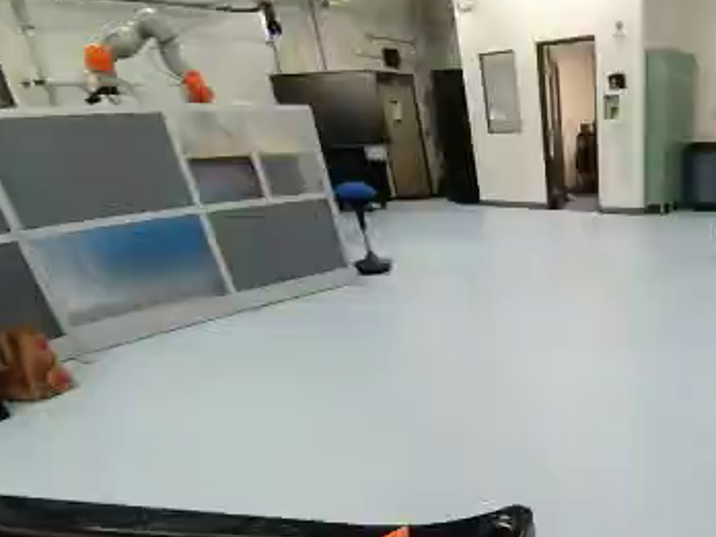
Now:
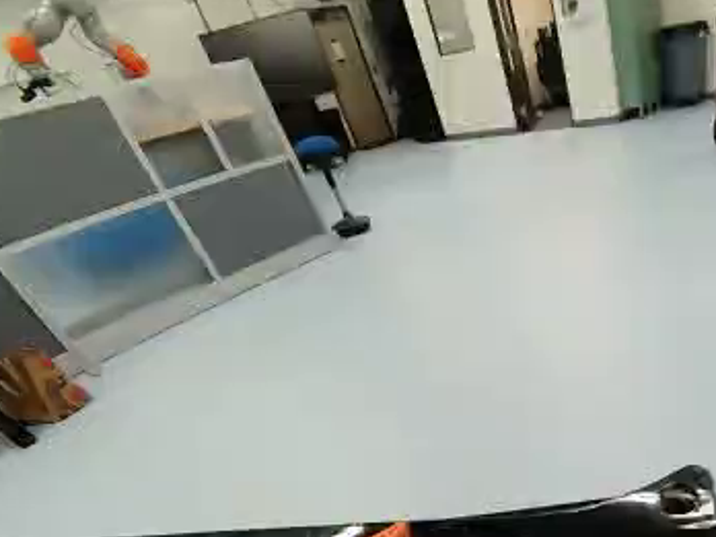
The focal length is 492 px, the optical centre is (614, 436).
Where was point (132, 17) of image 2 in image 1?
[211, 48]
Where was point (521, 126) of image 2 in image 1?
[552, 204]
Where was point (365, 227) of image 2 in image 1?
[385, 268]
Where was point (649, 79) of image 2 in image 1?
[673, 183]
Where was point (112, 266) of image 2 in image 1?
[131, 264]
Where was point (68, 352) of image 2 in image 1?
[66, 337]
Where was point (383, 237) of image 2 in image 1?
[401, 280]
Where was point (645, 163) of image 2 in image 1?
[656, 254]
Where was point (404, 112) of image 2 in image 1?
[446, 174]
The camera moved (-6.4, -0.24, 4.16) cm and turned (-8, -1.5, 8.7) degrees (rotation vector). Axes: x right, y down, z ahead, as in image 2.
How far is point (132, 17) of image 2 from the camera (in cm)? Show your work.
Same point in image 1: (211, 48)
Lens distortion: too large to triangulate
Estimated depth: about 607.8 cm
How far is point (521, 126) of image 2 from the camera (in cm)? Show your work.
Same point in image 1: (552, 204)
Lens distortion: small
With the camera's turn undone = (552, 204) rotated by (8, 1.5, -8.7) degrees = (518, 127)
Parallax in x = 518 - 521 = -3 px, too small to triangulate
Estimated depth: about 738.4 cm
